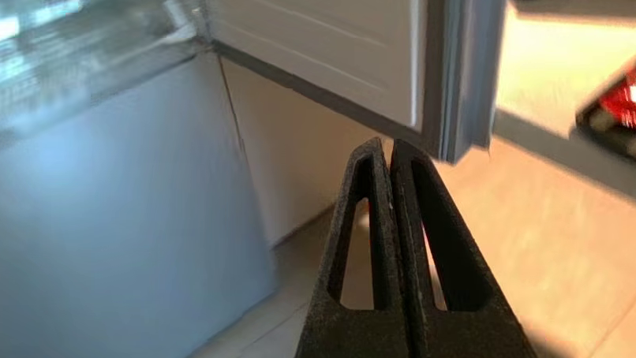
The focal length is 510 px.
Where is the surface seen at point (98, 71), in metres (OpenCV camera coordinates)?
(-0.341, -0.170, 0.826)

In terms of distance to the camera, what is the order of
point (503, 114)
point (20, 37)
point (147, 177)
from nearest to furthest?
point (503, 114) < point (20, 37) < point (147, 177)

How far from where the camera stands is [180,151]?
0.995 meters

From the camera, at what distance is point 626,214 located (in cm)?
144.7

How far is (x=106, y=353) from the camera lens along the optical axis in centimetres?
111.9

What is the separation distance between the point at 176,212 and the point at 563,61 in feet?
2.504

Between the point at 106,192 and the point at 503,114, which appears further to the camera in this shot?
the point at 106,192

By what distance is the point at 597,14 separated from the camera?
682 millimetres

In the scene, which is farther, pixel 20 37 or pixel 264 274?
pixel 264 274

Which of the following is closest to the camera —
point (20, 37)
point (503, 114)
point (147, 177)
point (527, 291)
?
point (503, 114)

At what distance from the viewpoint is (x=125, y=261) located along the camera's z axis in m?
1.033

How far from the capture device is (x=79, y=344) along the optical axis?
3.476 feet

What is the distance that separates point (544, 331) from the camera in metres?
1.228

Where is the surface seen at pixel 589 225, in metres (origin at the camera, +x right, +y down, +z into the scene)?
(0.787, 0.133, 1.444)

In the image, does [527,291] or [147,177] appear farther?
[527,291]

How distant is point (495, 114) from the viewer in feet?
1.805

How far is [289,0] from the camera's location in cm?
58.5

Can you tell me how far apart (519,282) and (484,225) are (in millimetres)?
210

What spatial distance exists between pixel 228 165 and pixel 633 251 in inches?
43.47

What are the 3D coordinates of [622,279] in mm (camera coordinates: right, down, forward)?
(797, 261, 1305)

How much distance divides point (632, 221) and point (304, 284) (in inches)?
37.47

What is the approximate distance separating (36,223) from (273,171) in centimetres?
54.4

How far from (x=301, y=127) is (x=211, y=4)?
1.822 ft
